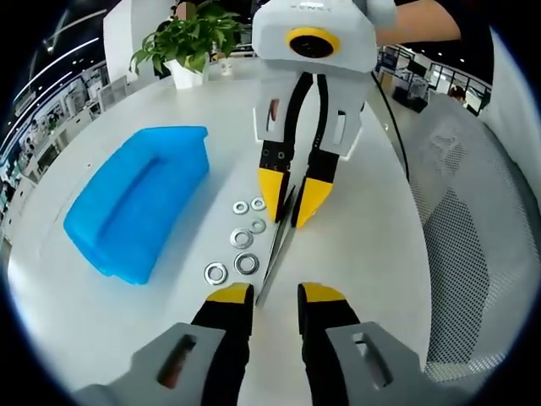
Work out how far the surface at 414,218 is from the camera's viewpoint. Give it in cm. 16.7
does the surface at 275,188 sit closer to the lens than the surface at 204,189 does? yes
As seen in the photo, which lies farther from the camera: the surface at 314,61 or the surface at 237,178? surface at 237,178
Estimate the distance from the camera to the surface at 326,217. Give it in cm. 16.5
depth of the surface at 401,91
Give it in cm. 318.0
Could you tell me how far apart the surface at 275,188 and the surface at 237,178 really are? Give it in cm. 7.2
